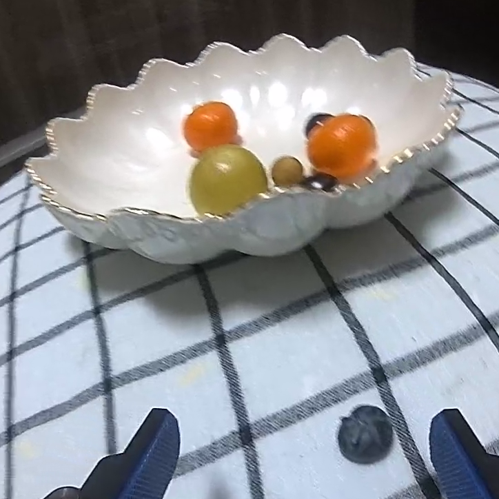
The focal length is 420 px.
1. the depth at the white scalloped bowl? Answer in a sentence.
The camera depth at the white scalloped bowl is 28.5 centimetres.
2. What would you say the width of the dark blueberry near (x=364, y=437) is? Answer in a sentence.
A grasp on the dark blueberry near (x=364, y=437) requires a jaw opening of about 2.1 centimetres.
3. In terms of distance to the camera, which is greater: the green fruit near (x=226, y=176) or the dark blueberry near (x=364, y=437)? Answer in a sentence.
Comparing the green fruit near (x=226, y=176) with the dark blueberry near (x=364, y=437), the object at greater depth is the green fruit.
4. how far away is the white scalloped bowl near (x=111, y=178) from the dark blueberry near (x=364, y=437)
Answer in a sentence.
The Euclidean distance from the dark blueberry near (x=364, y=437) to the white scalloped bowl near (x=111, y=178) measures 25.8 centimetres.
